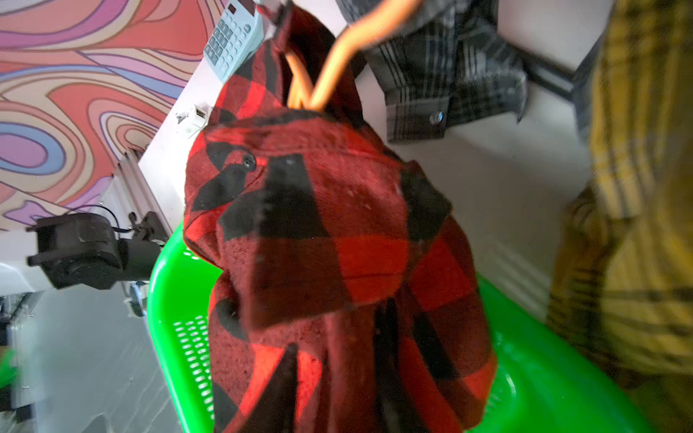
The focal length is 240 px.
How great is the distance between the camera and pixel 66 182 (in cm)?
53.0

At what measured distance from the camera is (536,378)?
145mm

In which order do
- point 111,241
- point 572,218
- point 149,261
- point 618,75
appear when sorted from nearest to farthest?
point 618,75, point 572,218, point 111,241, point 149,261

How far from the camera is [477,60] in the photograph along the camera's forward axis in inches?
8.68

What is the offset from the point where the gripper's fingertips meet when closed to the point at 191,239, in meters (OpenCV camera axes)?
(-0.091, -0.037, 0.058)

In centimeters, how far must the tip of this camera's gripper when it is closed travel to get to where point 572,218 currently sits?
22.9

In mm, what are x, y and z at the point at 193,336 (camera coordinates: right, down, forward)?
(-162, 128, 277)

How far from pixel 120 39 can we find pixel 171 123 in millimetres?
158

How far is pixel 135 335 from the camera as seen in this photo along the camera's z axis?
16.46 inches

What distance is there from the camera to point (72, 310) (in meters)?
0.521

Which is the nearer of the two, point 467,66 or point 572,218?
point 572,218

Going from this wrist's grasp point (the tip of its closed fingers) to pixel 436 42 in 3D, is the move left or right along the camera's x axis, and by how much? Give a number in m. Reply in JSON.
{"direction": "right", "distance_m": 0.086}

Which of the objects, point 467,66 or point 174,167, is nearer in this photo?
point 467,66

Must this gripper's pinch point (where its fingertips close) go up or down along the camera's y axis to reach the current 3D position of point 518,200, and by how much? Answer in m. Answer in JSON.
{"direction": "up", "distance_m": 0.064}

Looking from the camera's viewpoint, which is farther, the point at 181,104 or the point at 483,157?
the point at 181,104

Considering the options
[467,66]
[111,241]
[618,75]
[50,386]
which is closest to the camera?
[618,75]

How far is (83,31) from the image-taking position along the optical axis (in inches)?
16.82

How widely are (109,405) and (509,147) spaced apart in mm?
678

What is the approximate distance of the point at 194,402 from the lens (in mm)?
234

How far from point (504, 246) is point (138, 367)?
1.804 ft

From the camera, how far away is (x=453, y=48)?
206 mm

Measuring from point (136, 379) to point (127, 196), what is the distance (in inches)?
13.24

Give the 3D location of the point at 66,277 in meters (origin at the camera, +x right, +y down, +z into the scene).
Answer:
(-0.343, 0.073, 0.309)

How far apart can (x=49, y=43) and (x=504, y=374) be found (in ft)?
2.522

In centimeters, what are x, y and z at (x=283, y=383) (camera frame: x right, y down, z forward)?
(-1.3, 4.1, 6.4)

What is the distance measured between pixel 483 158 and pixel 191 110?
470 millimetres

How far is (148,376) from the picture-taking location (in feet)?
1.255
